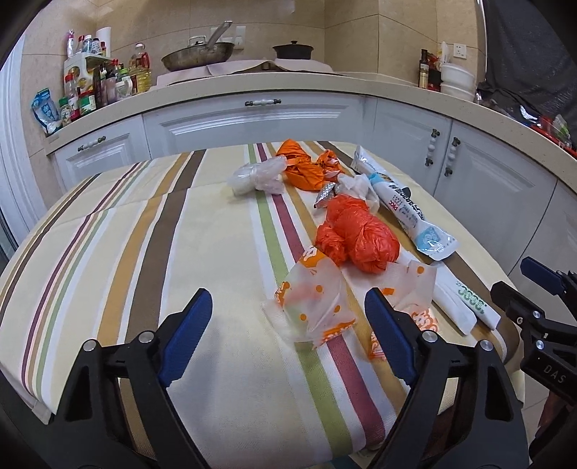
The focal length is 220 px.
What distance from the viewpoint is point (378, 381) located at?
10.2 cm

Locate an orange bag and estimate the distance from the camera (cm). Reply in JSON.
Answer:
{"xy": [303, 170], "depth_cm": 26.9}

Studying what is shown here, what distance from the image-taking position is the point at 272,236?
21.1 centimetres

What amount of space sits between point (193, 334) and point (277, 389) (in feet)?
0.186

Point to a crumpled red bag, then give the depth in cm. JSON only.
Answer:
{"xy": [361, 242], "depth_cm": 15.0}

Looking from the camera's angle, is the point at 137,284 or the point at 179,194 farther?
the point at 179,194

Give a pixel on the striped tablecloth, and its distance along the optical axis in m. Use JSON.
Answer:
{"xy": [216, 235], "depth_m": 0.212}

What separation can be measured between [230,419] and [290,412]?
3.3 cm

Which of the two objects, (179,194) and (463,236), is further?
(179,194)

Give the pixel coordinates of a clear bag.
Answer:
[256, 177]

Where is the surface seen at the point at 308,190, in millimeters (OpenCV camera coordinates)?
(24, -55, 281)

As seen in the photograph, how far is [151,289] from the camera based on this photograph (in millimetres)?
154

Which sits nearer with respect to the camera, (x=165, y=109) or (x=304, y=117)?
(x=165, y=109)

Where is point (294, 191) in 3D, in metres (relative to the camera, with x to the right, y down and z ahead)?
(0.006, -0.053, 0.279)

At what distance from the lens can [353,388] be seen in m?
0.101

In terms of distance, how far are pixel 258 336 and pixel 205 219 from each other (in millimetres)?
149

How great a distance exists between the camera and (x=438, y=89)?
0.701m

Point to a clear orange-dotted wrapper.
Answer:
(314, 307)

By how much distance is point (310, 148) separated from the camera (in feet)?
1.434

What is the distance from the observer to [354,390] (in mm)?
99

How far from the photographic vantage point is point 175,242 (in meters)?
0.202

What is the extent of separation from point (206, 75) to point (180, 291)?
74.4 centimetres
